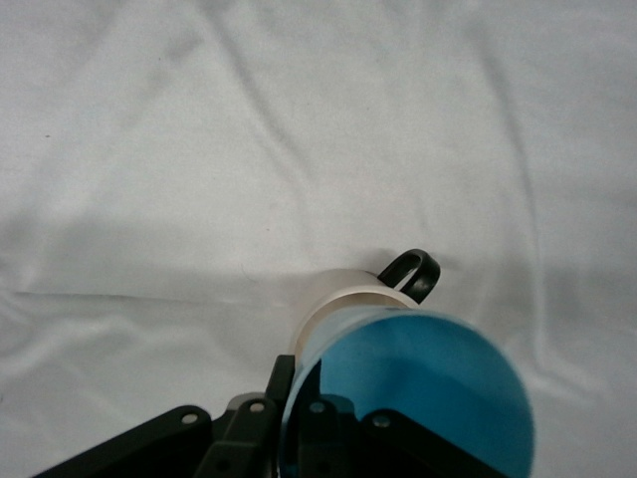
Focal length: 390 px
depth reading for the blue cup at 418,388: 182 millimeters
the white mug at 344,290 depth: 238 millimeters
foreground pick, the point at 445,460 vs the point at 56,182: The point at 445,460
